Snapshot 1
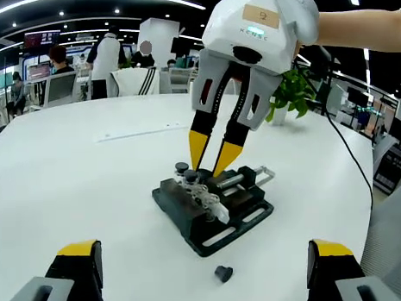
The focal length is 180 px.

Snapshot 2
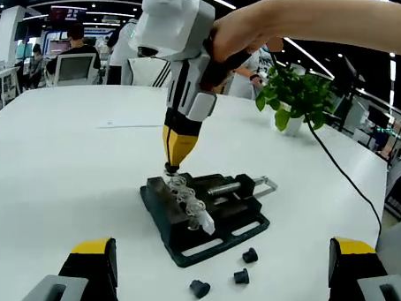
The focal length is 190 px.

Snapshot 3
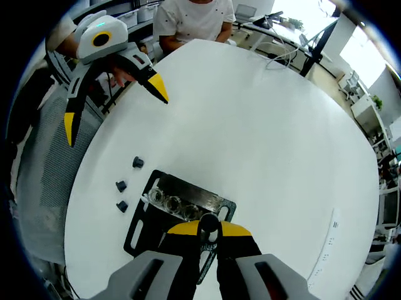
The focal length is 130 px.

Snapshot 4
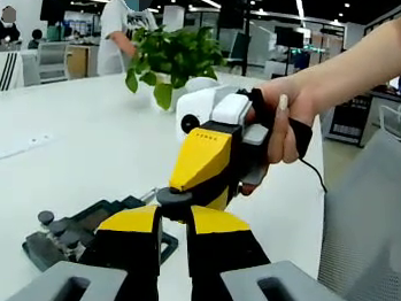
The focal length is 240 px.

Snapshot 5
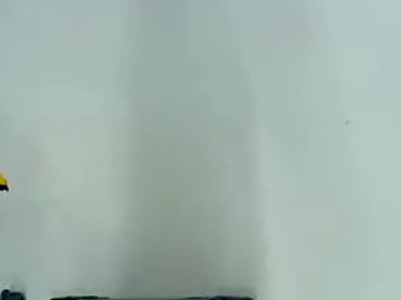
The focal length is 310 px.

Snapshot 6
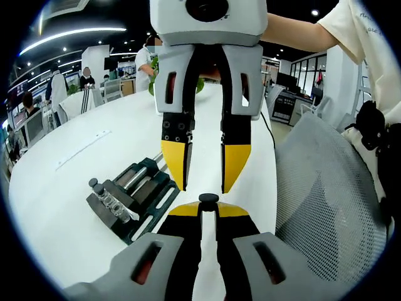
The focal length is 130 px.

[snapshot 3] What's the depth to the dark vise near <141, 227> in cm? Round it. 16 centimeters.
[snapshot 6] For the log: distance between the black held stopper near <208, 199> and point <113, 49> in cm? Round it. About 592 centimeters, straight-line.
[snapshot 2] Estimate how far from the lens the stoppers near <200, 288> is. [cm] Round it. Around 14 centimeters.
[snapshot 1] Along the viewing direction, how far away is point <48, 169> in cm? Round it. That's 29 centimeters.
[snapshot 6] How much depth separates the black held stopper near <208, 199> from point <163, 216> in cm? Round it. Point <163, 216> is 7 centimeters farther back.
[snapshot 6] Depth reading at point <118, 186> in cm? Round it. Point <118, 186> sits about 18 centimeters away.
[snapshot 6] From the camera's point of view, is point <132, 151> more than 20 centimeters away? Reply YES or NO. YES.
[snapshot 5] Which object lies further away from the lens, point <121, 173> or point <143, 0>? That would be point <143, 0>.
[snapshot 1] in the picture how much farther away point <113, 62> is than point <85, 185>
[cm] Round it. I'd say 149 centimeters.
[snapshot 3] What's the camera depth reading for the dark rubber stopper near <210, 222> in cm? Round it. It's 11 centimeters away.
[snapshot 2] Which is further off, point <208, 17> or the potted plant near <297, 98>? That's the potted plant near <297, 98>.
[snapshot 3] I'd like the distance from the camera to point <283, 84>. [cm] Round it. Close to 29 centimeters.
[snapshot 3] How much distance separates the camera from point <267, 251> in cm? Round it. About 16 centimeters.
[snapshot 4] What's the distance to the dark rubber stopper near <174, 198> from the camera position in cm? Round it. Close to 12 centimeters.
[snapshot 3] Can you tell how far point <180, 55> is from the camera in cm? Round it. 31 centimeters, roughly.
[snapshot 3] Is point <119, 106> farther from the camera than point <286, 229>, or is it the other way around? Point <119, 106> is further.
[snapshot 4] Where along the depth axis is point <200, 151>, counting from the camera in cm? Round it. Its depth is about 15 centimeters.
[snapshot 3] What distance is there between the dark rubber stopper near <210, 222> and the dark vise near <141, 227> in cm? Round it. Estimated: 12 centimeters.
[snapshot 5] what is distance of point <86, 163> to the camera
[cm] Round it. Roughly 22 centimeters.
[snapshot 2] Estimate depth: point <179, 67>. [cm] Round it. 20 centimeters.
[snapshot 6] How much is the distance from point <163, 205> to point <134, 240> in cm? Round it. My estimate is 8 centimeters.
